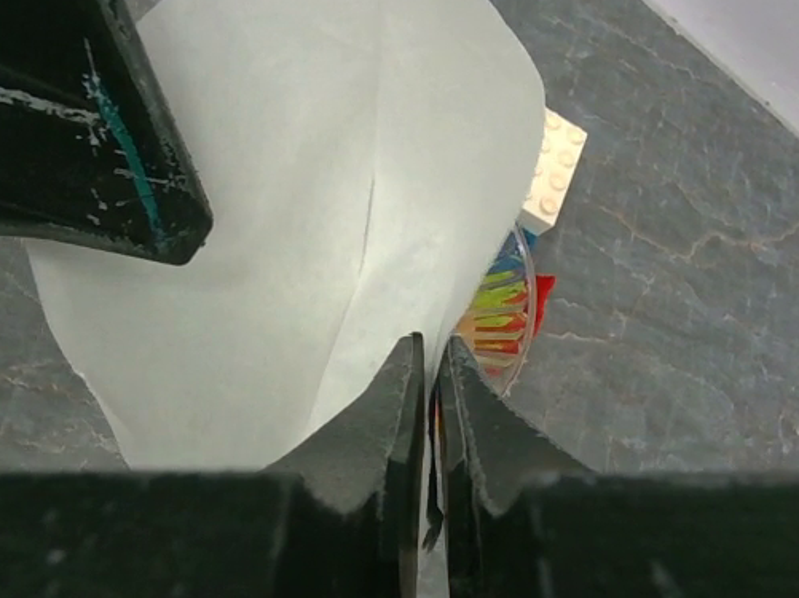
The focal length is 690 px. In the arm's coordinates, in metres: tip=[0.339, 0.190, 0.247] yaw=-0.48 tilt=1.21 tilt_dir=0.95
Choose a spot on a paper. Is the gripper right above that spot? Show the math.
Paper: pixel (310, 206)
Going straight down, the gripper lands at: (271, 426)
Gap right in the image ~ -0.028 m (measured parallel to the ground, though from here the point appears right of the landing spot)
Gap up in the image ~ 0.030 m
Image right, in the arm's axes = (cos(yaw), sin(yaw)) = (cos(-0.48), sin(-0.48)) = (0.887, -0.462)
Image up, in the arm's axes = (-sin(yaw), cos(yaw)) = (0.462, 0.887)
Move = gap right * image right + gap up * image up = -0.028 * (0.887, -0.462) + 0.030 * (0.462, 0.887) = (-0.011, 0.040) m
Target = tip + move = (0.339, 0.190) + (-0.011, 0.040) = (0.328, 0.230) m
Length of the move = sqrt((-0.011)**2 + 0.040**2) = 0.041 m
Lined up (within 0.02 m)? 0.041 >= 0.02, so no
